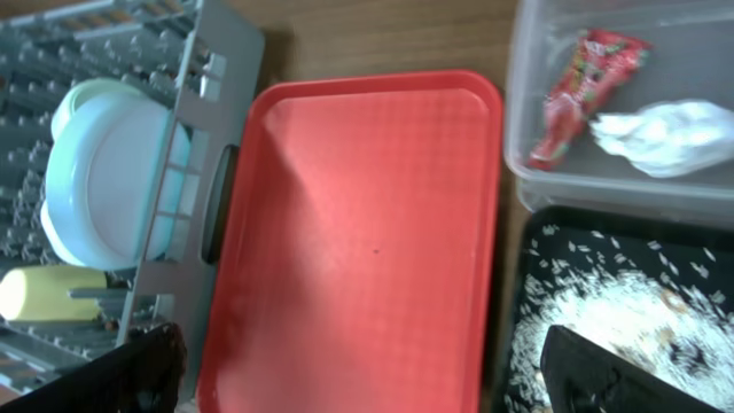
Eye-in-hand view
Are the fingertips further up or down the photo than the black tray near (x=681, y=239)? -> down
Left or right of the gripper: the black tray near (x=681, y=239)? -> right
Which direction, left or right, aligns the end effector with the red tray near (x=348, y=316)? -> left
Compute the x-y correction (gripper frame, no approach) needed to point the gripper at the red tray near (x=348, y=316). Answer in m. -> left 0.017 m, down 0.188 m
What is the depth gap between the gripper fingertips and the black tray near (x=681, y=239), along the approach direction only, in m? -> approx. 0.173 m
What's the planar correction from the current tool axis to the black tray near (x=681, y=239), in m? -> right 0.240 m, down 0.068 m
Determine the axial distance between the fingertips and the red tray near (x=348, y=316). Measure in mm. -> approx. 225 mm
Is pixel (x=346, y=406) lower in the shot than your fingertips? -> yes
